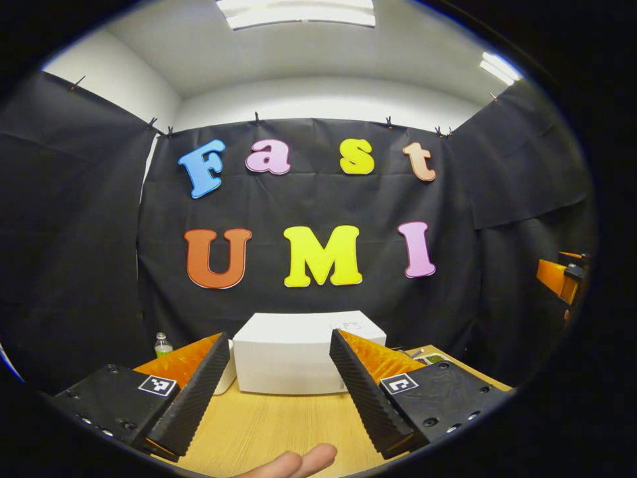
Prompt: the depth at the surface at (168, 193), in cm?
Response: Somewhere near 78.7 cm.

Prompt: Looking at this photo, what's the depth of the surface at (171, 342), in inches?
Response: Estimated at 26.8 in.

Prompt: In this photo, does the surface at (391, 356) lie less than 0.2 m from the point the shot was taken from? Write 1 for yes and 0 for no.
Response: 1

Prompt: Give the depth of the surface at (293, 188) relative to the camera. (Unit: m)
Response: 0.921 m, roughly.

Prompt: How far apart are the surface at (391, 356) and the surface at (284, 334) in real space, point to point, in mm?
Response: My estimate is 452 mm.

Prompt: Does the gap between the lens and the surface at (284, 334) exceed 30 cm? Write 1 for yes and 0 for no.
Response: 1

